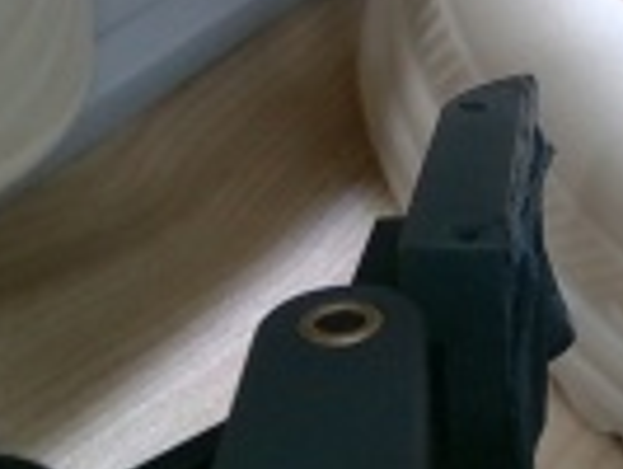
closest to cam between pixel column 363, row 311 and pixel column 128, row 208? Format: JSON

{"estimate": "pixel column 363, row 311"}

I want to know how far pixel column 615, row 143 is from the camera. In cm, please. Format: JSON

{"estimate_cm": 13.6}

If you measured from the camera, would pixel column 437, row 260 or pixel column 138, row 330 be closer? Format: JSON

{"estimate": "pixel column 437, row 260"}

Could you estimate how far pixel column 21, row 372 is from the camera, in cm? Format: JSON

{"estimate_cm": 17.7}

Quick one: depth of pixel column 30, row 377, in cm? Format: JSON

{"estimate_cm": 17.7}

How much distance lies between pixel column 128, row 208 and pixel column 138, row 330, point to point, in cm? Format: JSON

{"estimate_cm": 2.1}

